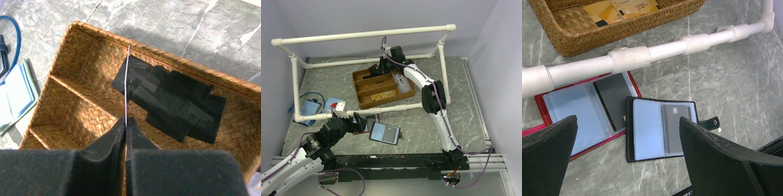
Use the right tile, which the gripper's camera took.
Is the gap between the fingertips and the black-edged card holder at (648, 133) smaller than 4 in? (yes/no) No
What's the sideways correction so the jaws line up with the grey credit card at (675, 127)? (in inches) Right 3.1 in
Determine if the end effector, advanced 5 in along its pointing direction, would still be short of the red-edged holder at (544, 108). (yes/no) No
